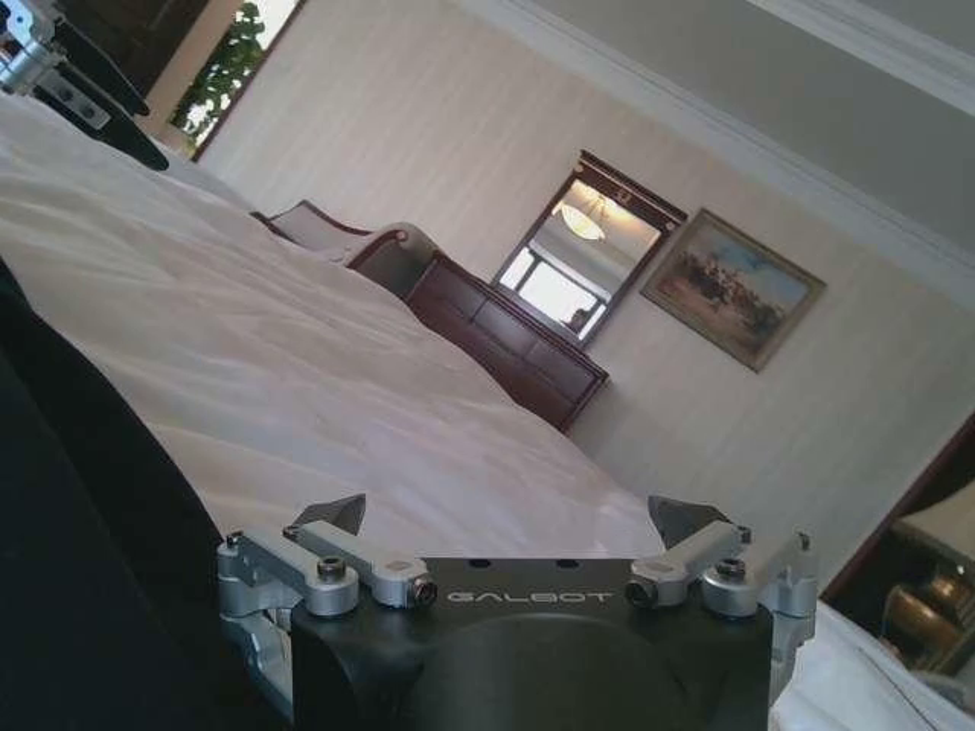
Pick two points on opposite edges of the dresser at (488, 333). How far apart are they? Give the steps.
Physical size ≈ 112.4 cm
Edge pixels: (418, 282), (585, 403)
Apparent size = √((585 - 418)² + (403 - 282)²) = 206 px
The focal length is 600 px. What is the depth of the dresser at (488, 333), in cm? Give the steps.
Distance = focal length · physical size / apparent size = 600 · 112.4 / 206 = 327.4 cm
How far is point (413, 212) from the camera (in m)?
3.85
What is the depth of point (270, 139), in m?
4.12
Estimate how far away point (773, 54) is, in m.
2.72
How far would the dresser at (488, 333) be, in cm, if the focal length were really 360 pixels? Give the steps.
Distance = focal length · physical size / apparent size = 360 · 112.4 / 206 = 196.4 cm
